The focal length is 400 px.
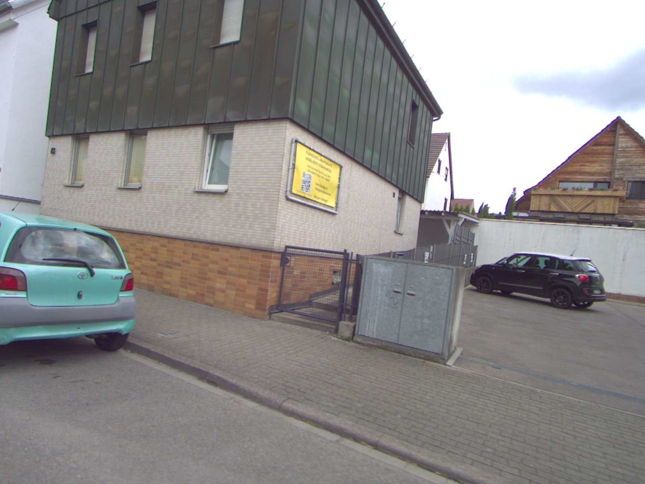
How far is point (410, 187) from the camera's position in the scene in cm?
1344

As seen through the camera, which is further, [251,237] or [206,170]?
[206,170]

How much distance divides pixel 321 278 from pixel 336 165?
2362 millimetres

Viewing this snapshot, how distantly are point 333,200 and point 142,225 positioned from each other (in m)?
4.30

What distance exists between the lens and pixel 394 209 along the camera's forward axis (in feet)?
40.9

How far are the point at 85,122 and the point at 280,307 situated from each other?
7.27m

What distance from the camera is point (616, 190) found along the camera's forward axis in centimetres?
2420

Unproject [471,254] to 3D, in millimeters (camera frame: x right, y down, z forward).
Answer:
(6655, 536, 18199)

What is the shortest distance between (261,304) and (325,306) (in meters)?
1.66

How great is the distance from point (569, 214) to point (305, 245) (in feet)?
75.1

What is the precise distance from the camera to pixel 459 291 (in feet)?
19.0

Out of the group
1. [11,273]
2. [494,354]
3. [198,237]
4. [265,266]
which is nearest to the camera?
[11,273]

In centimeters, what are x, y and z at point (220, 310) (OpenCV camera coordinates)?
(-193, 123, 737)

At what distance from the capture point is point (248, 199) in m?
7.38

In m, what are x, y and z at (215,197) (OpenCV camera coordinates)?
(-2.11, -0.85, 7.77)

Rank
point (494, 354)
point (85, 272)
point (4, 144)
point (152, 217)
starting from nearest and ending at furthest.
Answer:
1. point (85, 272)
2. point (494, 354)
3. point (152, 217)
4. point (4, 144)

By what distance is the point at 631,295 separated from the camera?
17132mm

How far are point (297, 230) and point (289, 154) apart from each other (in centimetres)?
139

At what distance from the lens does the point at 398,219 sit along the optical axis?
1358cm

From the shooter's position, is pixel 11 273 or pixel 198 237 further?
pixel 198 237

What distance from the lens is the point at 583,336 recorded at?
8.56 m

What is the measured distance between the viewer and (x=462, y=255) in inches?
626

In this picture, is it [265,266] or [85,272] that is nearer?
[85,272]
